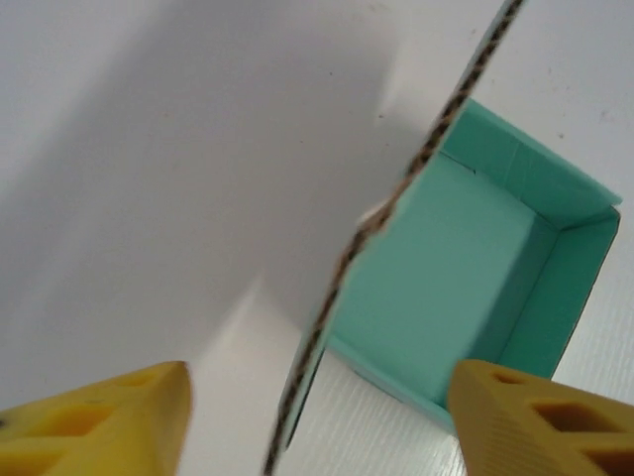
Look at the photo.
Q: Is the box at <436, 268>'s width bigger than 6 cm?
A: yes
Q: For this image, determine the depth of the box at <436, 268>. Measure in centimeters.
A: 23.1 cm
